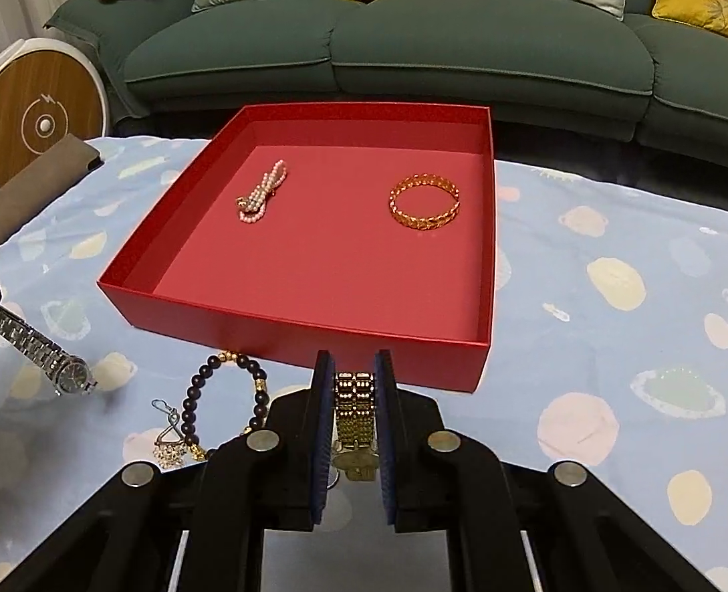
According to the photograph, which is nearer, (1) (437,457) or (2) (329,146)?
(1) (437,457)

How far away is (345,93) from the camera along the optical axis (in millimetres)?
883

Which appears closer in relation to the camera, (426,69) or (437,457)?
(437,457)

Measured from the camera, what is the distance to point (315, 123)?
370 millimetres

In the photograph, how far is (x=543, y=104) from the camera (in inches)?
28.59

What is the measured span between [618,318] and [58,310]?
434mm

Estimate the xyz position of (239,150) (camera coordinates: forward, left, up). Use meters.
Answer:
(0.376, 0.123, 0.142)

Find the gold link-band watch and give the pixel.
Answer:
[355, 410]

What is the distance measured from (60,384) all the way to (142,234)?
0.136m

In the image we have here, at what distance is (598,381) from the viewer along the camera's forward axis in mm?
210

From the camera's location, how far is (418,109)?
336mm

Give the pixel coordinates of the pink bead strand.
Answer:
[261,190]

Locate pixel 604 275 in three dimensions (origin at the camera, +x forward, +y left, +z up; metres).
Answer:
(0.254, -0.169, 0.011)

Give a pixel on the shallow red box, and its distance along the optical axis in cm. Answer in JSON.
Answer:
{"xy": [285, 334], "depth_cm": 21.0}

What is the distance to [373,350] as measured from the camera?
0.202 m

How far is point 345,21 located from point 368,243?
2.514 feet

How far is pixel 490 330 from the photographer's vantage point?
0.184 meters

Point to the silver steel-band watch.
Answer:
(41,355)

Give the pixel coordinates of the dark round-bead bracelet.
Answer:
(224, 388)

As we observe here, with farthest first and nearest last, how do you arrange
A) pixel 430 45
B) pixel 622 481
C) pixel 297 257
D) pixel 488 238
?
pixel 430 45 > pixel 297 257 > pixel 488 238 > pixel 622 481

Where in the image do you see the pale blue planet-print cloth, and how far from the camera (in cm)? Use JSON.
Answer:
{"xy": [654, 300], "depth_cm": 23.5}

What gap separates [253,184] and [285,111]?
8.1cm

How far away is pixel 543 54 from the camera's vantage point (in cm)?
64.9
